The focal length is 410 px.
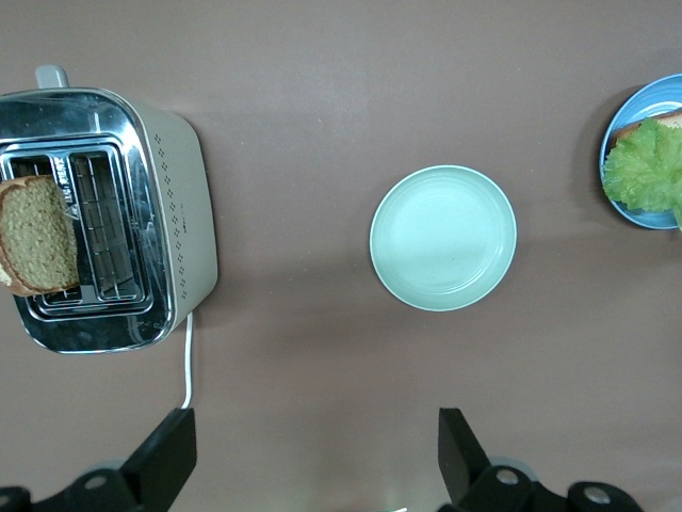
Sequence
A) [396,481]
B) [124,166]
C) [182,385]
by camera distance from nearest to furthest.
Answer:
[124,166]
[182,385]
[396,481]

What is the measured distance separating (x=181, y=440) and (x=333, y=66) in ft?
1.629

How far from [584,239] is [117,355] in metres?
0.692

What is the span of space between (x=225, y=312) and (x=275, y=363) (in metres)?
0.105

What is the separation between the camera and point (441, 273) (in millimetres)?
582

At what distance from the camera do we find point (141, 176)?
37.4 centimetres

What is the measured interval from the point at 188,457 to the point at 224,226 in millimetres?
449

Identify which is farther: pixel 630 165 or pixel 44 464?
pixel 44 464

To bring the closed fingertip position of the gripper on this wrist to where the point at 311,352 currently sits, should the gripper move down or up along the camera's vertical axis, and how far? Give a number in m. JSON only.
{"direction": "down", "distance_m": 0.072}

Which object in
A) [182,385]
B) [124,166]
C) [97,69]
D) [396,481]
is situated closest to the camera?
[124,166]

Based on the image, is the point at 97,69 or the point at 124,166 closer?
the point at 124,166

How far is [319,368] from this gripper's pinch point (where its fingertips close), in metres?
0.458

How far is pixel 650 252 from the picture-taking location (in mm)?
590

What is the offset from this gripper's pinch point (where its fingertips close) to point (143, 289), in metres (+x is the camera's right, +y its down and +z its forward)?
(-0.184, -0.034, 0.234)

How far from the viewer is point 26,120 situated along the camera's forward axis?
1.165 feet

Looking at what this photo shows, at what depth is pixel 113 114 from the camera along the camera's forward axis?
1.178 ft

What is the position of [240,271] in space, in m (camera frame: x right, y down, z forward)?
(-0.146, 0.015, 0.578)

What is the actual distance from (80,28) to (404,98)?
0.414m

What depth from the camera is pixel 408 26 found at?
1.701ft

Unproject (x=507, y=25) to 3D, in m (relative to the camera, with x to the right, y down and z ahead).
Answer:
(0.208, -0.300, 0.522)

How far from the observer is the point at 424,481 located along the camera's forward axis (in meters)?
0.658

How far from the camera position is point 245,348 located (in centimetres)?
60.1

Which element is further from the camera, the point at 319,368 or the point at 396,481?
the point at 396,481

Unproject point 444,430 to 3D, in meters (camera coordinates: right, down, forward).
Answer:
(0.034, 0.057, 0.138)

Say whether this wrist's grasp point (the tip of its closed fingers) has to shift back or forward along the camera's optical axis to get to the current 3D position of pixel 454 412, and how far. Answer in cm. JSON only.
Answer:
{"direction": "back", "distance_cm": 1.9}

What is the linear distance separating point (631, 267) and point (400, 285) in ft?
1.114

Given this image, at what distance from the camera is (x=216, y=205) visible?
558 millimetres
